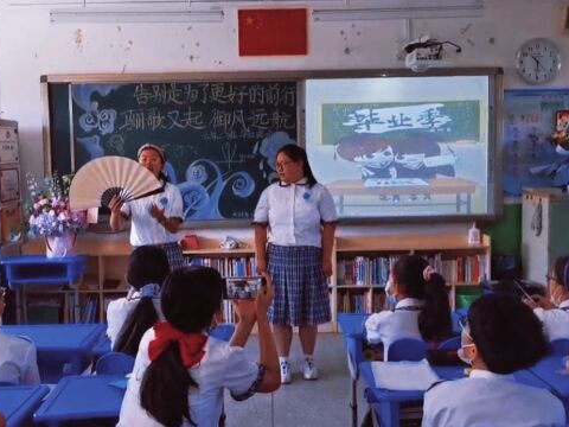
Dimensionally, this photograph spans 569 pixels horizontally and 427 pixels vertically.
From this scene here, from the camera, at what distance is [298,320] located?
4.37 m

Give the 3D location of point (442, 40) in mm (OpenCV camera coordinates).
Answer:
(1320, -1440, 5883)

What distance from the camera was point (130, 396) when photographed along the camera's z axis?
1.95 m

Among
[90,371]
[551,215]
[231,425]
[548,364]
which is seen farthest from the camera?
[551,215]

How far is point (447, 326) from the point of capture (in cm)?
311

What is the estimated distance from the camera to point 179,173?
19.2 ft

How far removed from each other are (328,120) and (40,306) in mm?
2823

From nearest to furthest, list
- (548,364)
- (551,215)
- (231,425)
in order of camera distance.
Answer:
(548,364)
(231,425)
(551,215)

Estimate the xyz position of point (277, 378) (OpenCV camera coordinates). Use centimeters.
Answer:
(-2, 51, 216)

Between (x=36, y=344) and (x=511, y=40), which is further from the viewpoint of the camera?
(x=511, y=40)

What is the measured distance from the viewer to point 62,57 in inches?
226

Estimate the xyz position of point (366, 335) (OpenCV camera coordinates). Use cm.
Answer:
(36, 53, 309)

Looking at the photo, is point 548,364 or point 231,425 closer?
point 548,364

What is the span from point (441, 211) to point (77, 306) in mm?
3150

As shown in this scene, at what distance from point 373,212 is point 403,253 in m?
0.42

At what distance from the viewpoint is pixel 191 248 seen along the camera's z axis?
19.0 ft

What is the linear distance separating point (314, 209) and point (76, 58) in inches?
105

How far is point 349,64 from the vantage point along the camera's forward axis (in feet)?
19.2

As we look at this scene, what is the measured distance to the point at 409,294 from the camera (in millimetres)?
3148

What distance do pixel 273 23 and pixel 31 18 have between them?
78.4 inches

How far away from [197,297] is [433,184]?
4.31 meters

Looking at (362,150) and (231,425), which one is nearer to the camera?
(231,425)

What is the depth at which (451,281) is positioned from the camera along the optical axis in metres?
5.85
